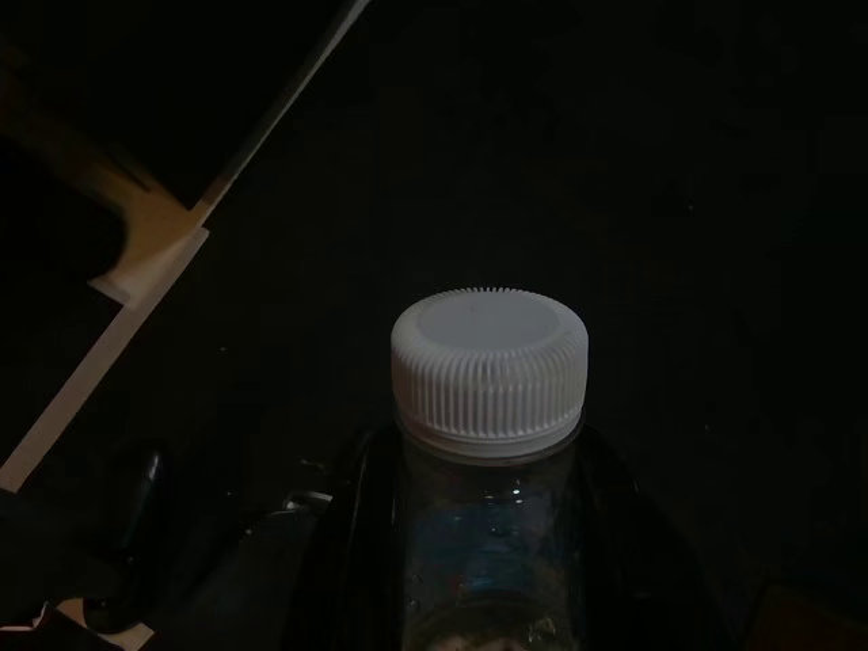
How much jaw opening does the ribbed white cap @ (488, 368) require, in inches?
Roughly 1.0 in.

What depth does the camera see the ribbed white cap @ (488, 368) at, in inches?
Roughly 2.7 in.

